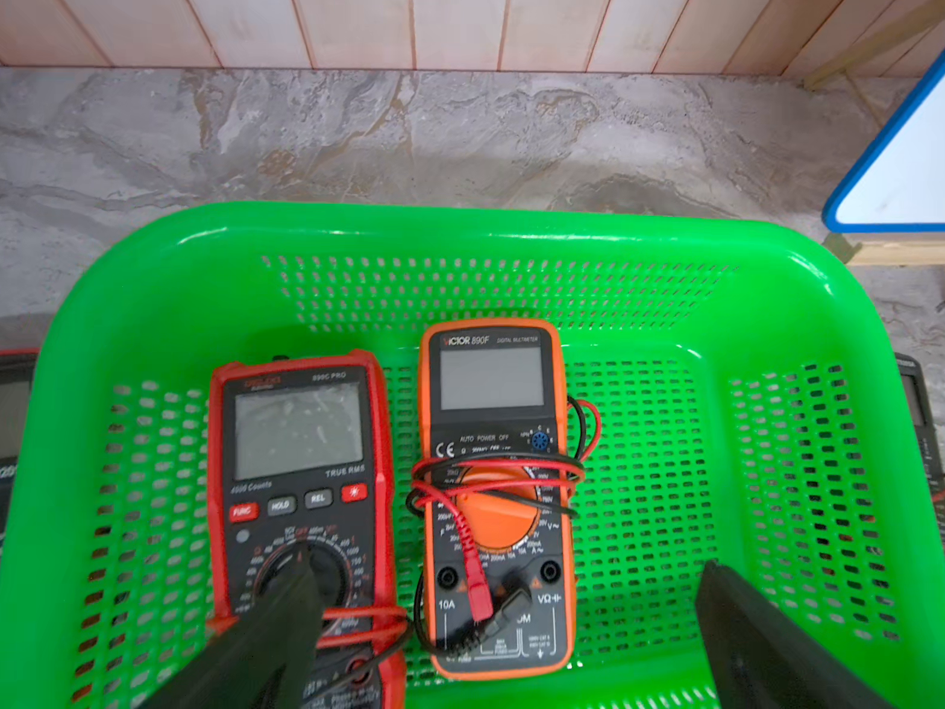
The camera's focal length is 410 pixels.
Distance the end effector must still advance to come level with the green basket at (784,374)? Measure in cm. 14.8
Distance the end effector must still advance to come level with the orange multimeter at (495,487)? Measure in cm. 8.3
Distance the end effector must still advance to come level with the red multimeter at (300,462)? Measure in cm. 8.3
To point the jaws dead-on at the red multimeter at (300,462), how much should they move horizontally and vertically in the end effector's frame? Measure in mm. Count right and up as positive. [-95, -37]
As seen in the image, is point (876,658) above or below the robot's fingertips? Below
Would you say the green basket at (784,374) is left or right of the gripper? right
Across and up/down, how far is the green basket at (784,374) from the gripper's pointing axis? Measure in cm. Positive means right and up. [16.5, -3.0]
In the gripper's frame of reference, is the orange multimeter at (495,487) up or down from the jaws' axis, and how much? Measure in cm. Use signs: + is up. -5.1
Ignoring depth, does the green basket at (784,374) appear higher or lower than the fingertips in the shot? Higher
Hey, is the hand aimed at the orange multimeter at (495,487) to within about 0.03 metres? Nope
